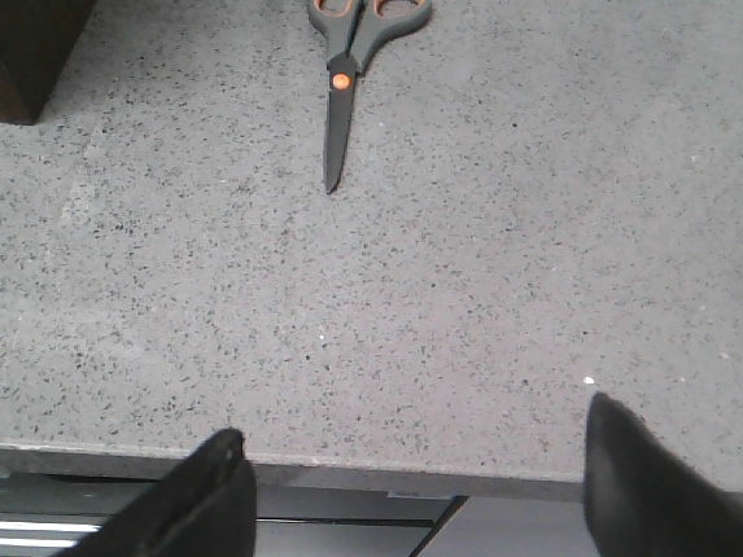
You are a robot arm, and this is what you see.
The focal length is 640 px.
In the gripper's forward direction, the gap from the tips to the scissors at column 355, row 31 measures 35 cm.
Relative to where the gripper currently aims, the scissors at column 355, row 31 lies 4 cm to the left and 9 cm up.
